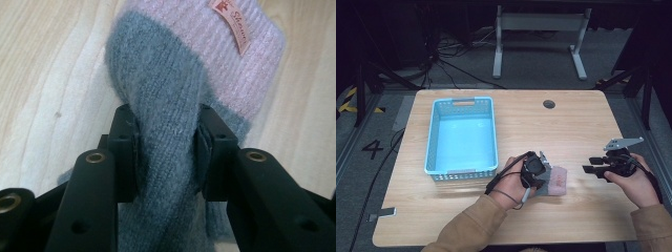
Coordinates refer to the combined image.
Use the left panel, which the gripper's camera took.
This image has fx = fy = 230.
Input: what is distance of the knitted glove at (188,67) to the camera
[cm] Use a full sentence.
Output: The knitted glove at (188,67) is at a depth of 8.1 centimetres.
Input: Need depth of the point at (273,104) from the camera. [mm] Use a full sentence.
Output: From the viewpoint of this photo, the point at (273,104) is 159 millimetres away.
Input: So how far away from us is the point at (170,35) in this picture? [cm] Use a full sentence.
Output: The point at (170,35) sits 8.1 centimetres from the camera.
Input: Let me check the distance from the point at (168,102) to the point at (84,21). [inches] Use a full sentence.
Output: In the real scene, the point at (168,102) and the point at (84,21) are separated by 5.0 inches, point to point.
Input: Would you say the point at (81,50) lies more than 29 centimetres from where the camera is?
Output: No
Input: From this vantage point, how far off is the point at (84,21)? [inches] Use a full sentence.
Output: The z-distance from the camera to the point at (84,21) is 6.5 inches.
